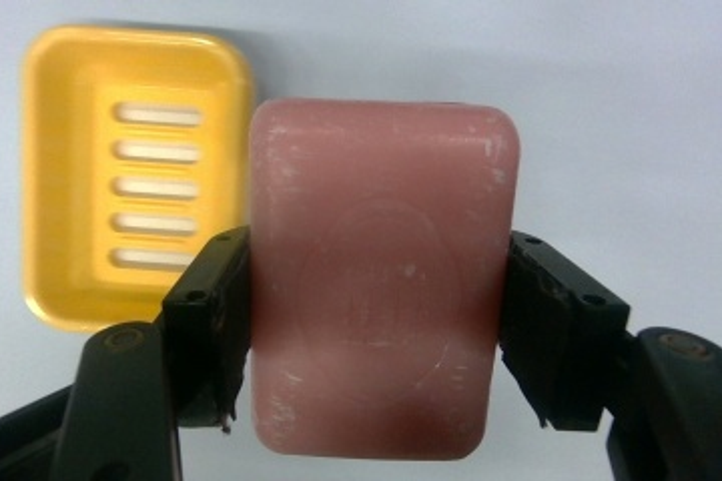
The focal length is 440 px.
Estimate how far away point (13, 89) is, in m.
0.212
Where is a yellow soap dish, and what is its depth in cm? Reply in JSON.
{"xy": [139, 99], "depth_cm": 20.2}
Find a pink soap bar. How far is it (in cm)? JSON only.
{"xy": [384, 177], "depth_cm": 7.5}
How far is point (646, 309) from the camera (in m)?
0.230
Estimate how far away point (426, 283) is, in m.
0.081
